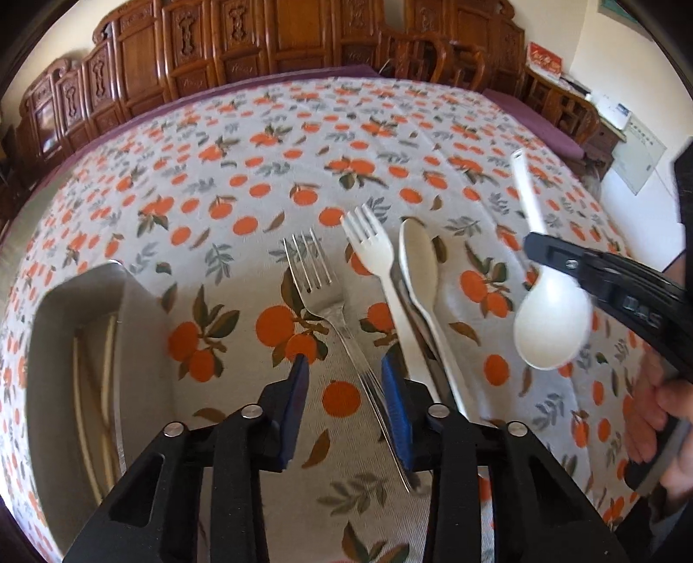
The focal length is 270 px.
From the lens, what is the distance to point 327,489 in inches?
4.46

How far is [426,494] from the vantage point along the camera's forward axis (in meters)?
0.111

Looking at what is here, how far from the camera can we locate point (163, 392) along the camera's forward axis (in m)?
0.122

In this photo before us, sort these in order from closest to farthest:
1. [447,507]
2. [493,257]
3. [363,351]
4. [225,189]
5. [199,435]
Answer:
[447,507] → [199,435] → [363,351] → [493,257] → [225,189]

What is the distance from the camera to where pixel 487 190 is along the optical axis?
0.776ft

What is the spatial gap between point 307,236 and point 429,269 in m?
0.091

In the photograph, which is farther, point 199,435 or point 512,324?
point 512,324

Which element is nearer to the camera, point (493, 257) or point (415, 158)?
point (493, 257)

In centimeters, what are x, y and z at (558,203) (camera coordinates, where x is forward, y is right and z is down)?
(24.6, 27.1, -11.6)

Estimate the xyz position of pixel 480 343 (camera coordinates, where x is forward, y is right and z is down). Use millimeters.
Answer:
(156, 88, 32)

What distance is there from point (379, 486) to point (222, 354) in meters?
0.119

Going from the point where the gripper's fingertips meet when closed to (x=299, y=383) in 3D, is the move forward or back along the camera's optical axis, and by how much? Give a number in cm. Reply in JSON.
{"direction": "back", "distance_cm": 3.3}

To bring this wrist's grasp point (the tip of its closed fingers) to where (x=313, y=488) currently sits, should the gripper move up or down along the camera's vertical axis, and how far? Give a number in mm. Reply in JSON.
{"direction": "down", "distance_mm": 67}

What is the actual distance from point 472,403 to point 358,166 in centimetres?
22.6

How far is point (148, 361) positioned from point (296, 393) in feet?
0.310

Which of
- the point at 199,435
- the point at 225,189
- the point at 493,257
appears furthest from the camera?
the point at 225,189

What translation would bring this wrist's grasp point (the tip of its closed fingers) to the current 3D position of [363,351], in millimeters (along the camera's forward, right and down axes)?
(22, 10, -2)

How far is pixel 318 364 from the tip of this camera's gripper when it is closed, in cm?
2.4

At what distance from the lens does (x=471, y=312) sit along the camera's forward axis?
0.167 meters

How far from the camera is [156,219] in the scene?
0.665ft

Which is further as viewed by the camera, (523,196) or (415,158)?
(415,158)

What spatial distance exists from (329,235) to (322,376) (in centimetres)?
10.2

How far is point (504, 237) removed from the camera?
204 mm

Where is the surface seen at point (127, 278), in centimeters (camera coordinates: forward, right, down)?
(11.2, -12.2, -0.9)

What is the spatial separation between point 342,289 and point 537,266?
0.174 m

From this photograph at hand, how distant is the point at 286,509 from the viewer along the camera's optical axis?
4.16 inches

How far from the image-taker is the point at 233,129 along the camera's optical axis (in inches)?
11.27
